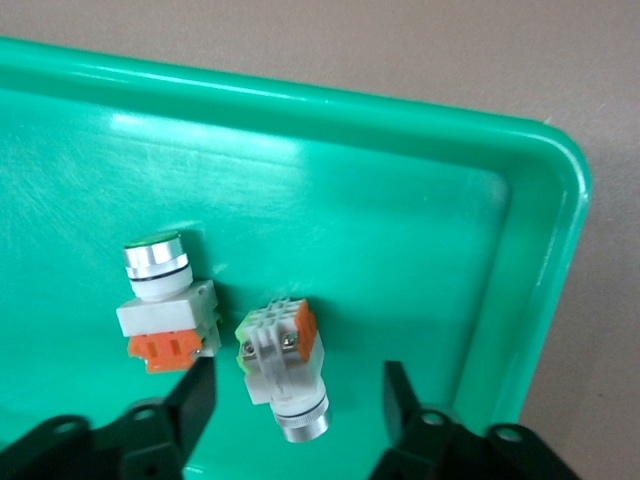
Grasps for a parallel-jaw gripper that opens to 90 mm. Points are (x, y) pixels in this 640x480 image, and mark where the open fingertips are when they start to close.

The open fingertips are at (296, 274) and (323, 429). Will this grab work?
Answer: Yes

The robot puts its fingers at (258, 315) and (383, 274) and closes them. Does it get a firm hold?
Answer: No

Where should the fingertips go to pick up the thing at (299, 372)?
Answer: [[236, 371], [352, 334]]

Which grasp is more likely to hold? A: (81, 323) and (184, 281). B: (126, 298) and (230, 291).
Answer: B

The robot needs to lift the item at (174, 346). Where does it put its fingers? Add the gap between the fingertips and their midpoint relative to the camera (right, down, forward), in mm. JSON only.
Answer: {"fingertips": [[123, 299], [231, 283]], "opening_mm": 59, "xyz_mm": [-75, 24, 197]}

